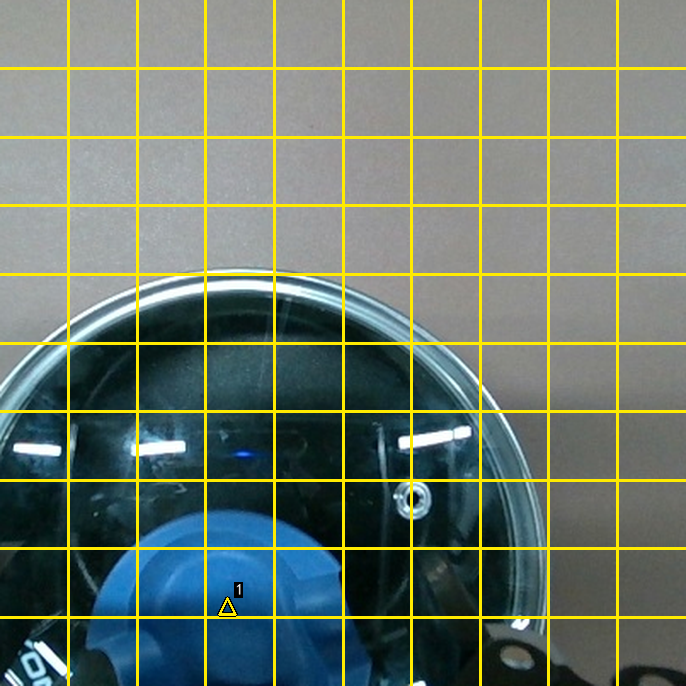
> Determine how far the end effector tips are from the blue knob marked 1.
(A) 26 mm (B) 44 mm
A
